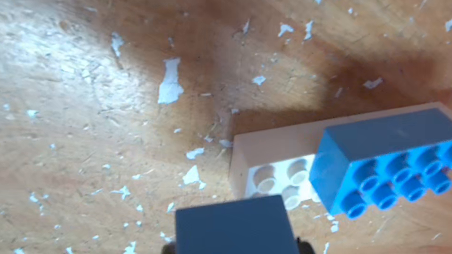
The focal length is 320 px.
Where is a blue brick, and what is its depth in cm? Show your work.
Location: (383, 159)
Opposite edges: (382, 117), (398, 199)
Apparent size = sqrt((398 - 382)^2 + (199 - 117)^2) = 84 px
Physical size: about 3.4 cm
Distance = focal length * physical size / apparent size = 320 * 3.4 / 84 = 13.0 cm
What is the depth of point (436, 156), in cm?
13.4
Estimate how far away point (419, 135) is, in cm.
13.4
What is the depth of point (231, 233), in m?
0.09
